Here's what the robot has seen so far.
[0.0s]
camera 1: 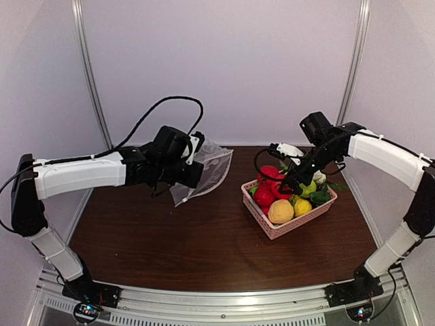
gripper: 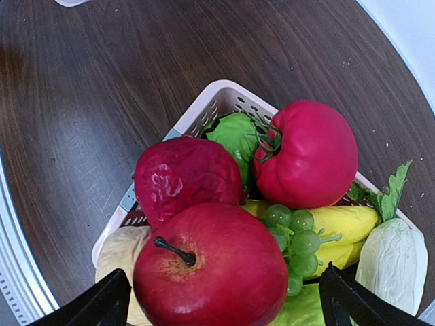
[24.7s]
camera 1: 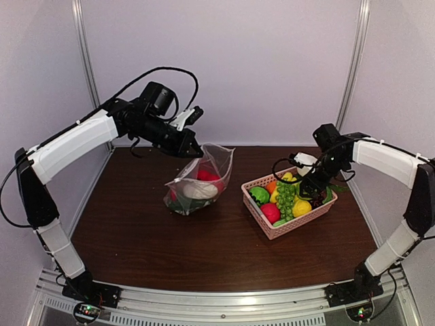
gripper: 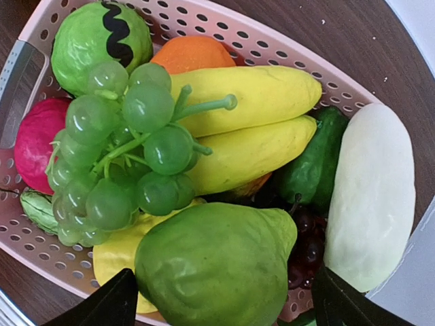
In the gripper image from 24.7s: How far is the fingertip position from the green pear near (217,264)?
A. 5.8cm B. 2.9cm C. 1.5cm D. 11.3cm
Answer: B. 2.9cm
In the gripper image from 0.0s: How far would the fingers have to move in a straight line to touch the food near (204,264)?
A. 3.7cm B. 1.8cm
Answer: B. 1.8cm
